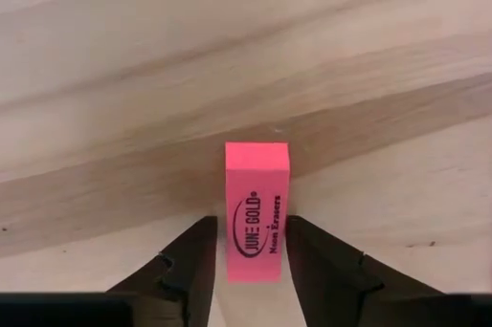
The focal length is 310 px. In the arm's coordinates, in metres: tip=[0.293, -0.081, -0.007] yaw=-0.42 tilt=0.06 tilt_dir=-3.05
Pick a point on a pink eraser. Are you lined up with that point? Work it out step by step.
Pink eraser: pixel (256, 212)
Spot straight below the gripper: (255, 226)
Offset right in the picture ~ -0.001 m
Offset up in the picture ~ 0.009 m
Picture right, in the arm's axes = (cos(yaw), sin(yaw)) = (cos(-0.42), sin(-0.42)) = (0.913, -0.408)
Picture up, in the arm's axes = (-sin(yaw), cos(yaw)) = (0.408, 0.913)
Move = offset right * picture right + offset up * picture up = -0.001 * (0.913, -0.408) + 0.009 * (0.408, 0.913) = (0.003, 0.009) m
New position = tip + move = (0.293, -0.081) + (0.003, 0.009) = (0.296, -0.072) m
Distance to move = sqrt(0.003**2 + 0.009**2) = 0.009 m
Lined up (within 0.02 m)? 0.009 < 0.02, so yes
